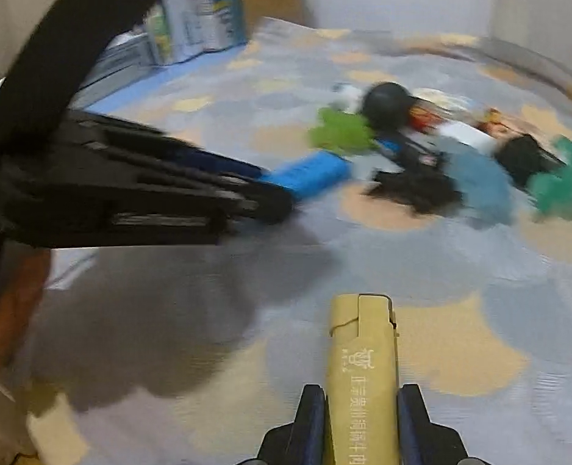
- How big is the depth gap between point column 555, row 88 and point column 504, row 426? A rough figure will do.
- 20cm
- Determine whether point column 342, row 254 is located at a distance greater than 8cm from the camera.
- yes
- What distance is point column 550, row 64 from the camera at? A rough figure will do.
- 30cm
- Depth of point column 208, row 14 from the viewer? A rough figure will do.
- 54cm
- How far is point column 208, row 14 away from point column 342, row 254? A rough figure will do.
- 55cm
